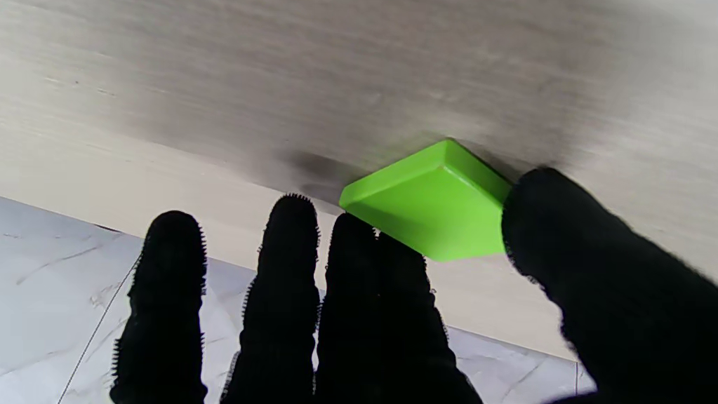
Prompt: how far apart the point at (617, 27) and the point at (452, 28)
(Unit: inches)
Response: I'd say 1.0 in.

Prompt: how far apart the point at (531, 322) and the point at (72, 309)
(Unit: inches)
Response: I'd say 14.2 in.

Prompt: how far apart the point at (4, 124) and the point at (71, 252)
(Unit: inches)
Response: I'd say 8.8 in.

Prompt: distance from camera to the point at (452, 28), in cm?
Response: It's about 6.6 cm away.

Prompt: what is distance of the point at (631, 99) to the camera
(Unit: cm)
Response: Estimated at 7.2 cm.

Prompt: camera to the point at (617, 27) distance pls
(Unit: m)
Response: Roughly 0.060 m from the viewpoint.

